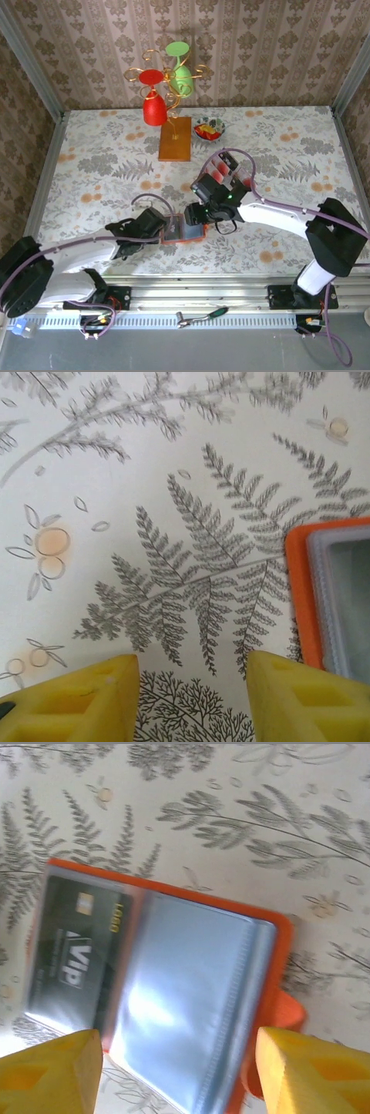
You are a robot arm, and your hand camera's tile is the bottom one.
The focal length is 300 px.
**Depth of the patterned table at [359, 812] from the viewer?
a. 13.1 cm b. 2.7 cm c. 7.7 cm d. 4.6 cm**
a

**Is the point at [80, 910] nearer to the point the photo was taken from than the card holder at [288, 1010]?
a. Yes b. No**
b

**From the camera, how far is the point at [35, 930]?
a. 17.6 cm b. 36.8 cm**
a

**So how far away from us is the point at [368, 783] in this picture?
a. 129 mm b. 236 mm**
a

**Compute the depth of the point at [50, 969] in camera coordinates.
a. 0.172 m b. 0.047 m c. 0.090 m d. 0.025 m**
a

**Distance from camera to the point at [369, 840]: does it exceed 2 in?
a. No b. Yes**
b

